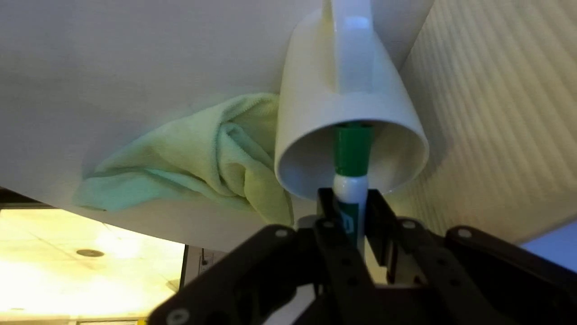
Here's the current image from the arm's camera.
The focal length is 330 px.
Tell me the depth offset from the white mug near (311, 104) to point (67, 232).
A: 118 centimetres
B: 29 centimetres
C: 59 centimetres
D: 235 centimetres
D
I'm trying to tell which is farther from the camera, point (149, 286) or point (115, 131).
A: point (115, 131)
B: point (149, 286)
B
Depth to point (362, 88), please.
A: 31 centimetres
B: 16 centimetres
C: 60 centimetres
B
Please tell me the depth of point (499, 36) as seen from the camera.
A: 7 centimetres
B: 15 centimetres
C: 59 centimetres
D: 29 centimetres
B
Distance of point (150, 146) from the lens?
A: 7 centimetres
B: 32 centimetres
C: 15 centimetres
B
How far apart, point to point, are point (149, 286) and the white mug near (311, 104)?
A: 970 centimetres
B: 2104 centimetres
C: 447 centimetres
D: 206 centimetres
C
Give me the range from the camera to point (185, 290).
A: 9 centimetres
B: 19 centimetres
A
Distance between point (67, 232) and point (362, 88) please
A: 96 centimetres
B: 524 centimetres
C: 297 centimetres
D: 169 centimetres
C
